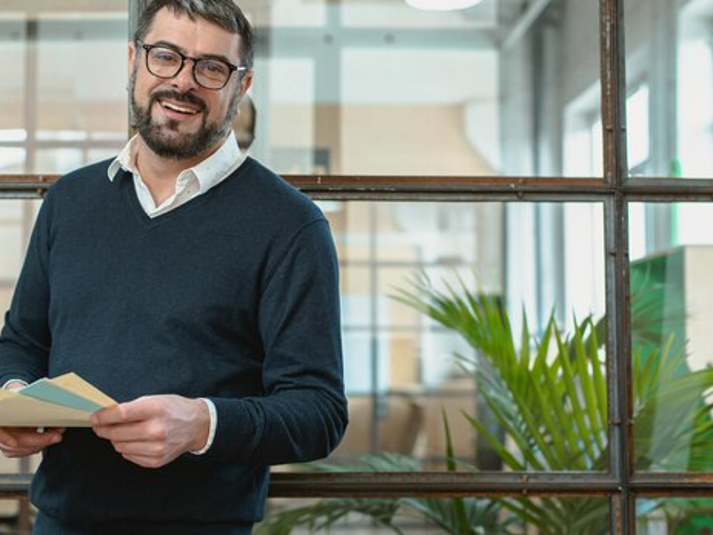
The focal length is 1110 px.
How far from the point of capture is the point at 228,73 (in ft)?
4.81

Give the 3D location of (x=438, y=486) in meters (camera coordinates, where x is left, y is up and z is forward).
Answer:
(-0.13, -0.34, 1.75)

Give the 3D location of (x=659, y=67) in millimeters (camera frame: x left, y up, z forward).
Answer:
(-501, 331, 1863)

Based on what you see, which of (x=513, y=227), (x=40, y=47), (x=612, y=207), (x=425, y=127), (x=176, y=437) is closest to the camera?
(x=176, y=437)

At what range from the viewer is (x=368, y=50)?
4.17 m

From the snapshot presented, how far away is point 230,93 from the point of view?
1.48 m

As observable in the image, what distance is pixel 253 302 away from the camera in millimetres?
1428

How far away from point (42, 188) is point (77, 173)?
19 centimetres

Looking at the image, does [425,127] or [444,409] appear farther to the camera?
[425,127]

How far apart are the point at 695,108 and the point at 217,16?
2.80ft

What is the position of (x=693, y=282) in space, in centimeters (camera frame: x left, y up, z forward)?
(-55, -3, 185)

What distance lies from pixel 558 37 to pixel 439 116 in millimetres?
1649

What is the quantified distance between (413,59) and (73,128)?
9.01ft

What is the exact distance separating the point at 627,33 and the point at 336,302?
2.42ft

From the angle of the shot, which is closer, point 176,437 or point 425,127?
point 176,437

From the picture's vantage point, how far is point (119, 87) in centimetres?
206

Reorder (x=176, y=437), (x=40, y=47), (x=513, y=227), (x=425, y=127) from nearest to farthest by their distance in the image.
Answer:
1. (x=176, y=437)
2. (x=40, y=47)
3. (x=513, y=227)
4. (x=425, y=127)

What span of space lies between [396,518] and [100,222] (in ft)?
2.23

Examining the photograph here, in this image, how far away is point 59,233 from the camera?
150cm

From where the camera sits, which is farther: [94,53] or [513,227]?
[513,227]

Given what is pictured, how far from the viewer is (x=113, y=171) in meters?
1.52

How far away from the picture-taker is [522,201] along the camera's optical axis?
1.80 metres

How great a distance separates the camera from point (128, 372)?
138 cm
